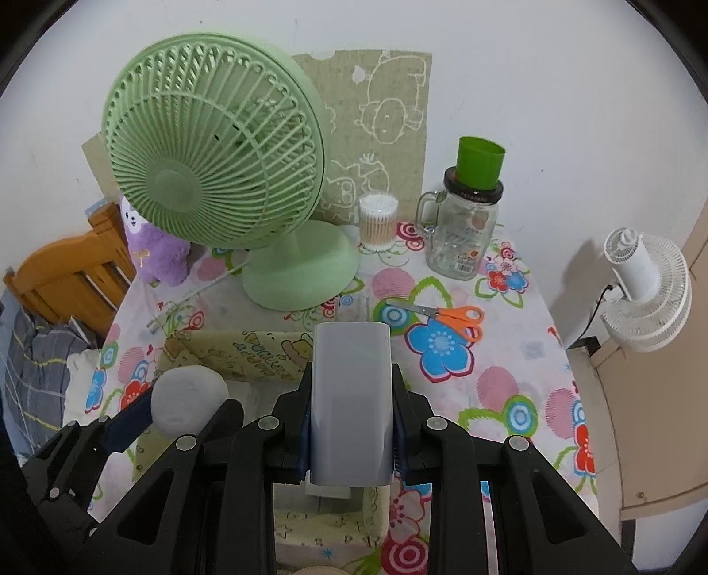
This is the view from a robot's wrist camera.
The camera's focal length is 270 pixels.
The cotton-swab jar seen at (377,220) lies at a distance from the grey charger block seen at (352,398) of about 12.2 inches.
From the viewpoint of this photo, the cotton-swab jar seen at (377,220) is 14.1 inches away.
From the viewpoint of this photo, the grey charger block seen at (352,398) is 3.3 inches away.
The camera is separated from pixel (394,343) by 12.1 inches.
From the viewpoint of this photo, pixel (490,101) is 10.9 inches away.
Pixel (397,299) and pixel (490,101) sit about 13.0 inches from each other.
